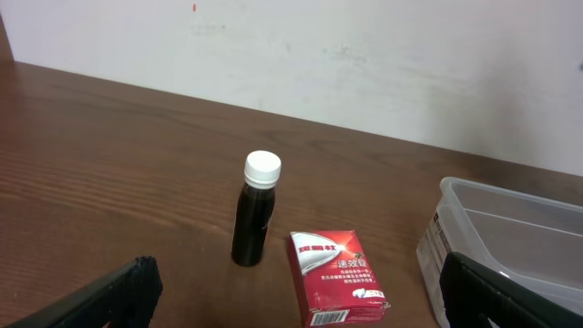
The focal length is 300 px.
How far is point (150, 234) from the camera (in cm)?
29.9
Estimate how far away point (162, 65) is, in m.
0.551
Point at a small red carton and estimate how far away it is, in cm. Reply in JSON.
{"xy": [341, 296], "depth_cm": 24.4}
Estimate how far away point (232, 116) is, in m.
0.550
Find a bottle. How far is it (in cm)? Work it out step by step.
Pixel: (256, 204)
Edge pixels: (238, 205), (271, 212)
Size in pixels = sqrt((271 - 238)^2 + (212 - 205)^2) = 34 px
Actual size ≈ 2.9 cm
Distance from the camera = focal length * actual size / size in pixels = 300 * 2.9 / 34 = 25.6 cm
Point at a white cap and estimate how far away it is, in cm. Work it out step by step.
Pixel: (264, 162)
Edge pixels: (258, 188), (266, 151)
Size in pixels = sqrt((266 - 258)^2 + (188 - 151)^2) = 38 px
Actual size ≈ 3.1 cm
Distance from the camera = focal length * actual size / size in pixels = 300 * 3.1 / 38 = 24.5 cm
